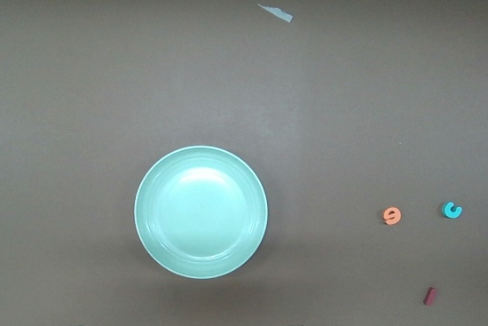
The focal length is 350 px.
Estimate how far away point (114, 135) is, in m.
0.531
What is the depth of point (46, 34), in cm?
52.1
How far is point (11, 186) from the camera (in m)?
0.543
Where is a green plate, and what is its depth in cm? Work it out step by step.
Pixel: (201, 206)
Edge pixels: (135, 212), (267, 212)
Size in pixels = 267 - 135 = 132 px
Real size: about 19.7 cm
Depth = focal length * real size / size in pixels = 350 * 19.7 / 132 = 52.2 cm
